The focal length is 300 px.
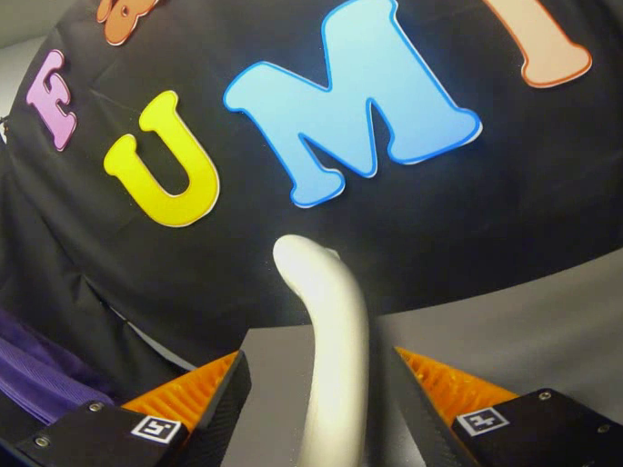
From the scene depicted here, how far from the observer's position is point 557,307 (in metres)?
0.16

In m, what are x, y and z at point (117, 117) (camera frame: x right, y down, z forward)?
(-0.451, -0.305, 0.536)

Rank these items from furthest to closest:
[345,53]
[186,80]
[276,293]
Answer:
[276,293], [186,80], [345,53]

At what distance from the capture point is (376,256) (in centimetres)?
54.3

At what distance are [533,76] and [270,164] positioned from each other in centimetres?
47.0

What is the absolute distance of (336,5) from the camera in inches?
12.02

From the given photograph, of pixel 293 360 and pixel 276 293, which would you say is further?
pixel 276 293

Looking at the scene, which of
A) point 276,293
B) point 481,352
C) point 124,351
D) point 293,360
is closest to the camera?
point 481,352

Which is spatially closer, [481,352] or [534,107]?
[481,352]

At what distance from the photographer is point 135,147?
1.874 ft

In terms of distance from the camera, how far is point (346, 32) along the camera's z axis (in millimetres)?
330

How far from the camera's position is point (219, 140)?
0.51m

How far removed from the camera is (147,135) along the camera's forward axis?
0.55 meters

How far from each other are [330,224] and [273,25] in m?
0.41

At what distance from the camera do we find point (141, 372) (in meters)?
0.86

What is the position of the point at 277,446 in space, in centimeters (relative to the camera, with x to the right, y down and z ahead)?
(-2.9, 20.9, 19.0)

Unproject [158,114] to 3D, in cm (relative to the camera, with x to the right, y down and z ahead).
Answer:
(-31.5, -28.0, 51.0)

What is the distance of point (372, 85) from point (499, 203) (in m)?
0.29

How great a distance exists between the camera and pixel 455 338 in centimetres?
20.2

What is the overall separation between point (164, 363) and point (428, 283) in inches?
37.22

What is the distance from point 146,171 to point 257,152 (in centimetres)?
29.8

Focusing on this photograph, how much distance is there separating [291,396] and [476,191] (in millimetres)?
414
